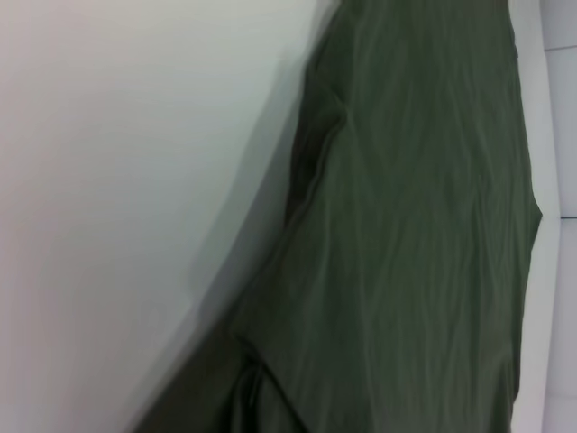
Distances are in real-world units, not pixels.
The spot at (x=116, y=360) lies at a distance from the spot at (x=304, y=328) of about 7.0 centimetres.
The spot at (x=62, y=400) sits 11.8 centimetres from the camera.
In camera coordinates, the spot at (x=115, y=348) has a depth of 13.1 centimetres.
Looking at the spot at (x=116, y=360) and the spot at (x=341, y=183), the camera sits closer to the spot at (x=116, y=360).
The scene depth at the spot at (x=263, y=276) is 17.0 centimetres.
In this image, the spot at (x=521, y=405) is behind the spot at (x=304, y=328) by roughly 46.4 centimetres.
